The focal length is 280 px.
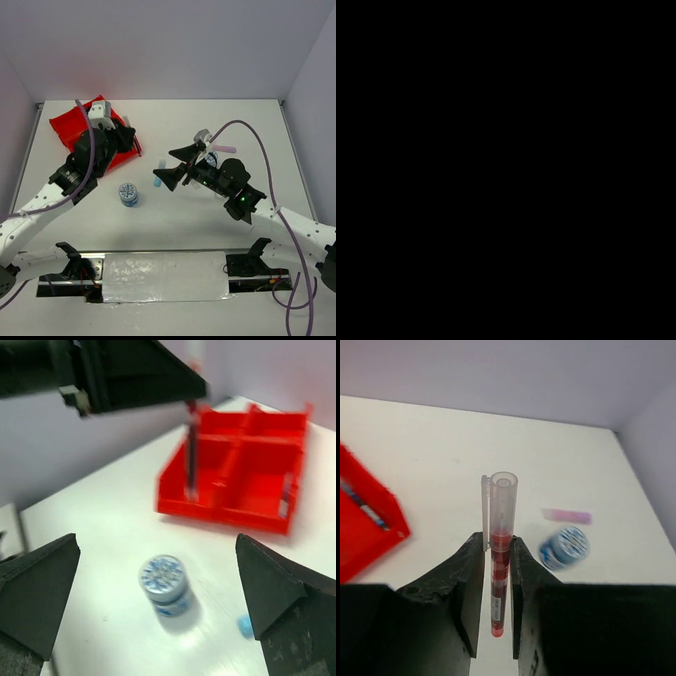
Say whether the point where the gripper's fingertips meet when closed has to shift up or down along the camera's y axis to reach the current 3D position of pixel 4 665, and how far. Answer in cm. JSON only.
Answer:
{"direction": "down", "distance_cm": 3.1}

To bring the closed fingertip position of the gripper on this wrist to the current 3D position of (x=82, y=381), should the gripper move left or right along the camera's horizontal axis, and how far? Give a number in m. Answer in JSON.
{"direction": "left", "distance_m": 0.047}

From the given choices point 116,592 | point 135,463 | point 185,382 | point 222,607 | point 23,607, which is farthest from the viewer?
point 135,463

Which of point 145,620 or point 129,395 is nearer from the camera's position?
point 129,395

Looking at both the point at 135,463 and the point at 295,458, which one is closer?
the point at 295,458

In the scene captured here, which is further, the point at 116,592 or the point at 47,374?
the point at 116,592

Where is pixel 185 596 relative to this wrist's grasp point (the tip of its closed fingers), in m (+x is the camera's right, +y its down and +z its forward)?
(0.032, 0.107, 0.239)

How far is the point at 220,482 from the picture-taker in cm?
46.5

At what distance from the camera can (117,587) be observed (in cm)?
46.2

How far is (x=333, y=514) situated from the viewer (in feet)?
1.519

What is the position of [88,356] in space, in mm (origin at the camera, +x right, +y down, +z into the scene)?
(-49, -92, 165)

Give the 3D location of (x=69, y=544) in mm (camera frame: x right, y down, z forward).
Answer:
(-49, 18, 136)

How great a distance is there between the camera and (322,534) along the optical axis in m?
0.441

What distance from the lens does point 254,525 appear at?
44.8cm

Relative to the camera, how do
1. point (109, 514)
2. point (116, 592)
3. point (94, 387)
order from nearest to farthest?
1. point (94, 387)
2. point (116, 592)
3. point (109, 514)

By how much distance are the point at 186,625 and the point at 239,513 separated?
194 mm

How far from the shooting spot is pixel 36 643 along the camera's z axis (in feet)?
0.339

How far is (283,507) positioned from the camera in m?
0.488

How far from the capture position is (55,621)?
0.120m

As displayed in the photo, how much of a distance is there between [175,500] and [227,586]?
205 mm

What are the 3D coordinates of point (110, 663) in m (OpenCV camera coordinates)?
(-0.080, 0.216, 0.379)

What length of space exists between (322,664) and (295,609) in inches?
0.58

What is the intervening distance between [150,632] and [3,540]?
40.9 cm

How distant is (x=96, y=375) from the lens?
0.170m

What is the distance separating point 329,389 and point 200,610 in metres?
0.525

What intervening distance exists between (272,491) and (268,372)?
0.355m

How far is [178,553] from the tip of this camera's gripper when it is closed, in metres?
0.340
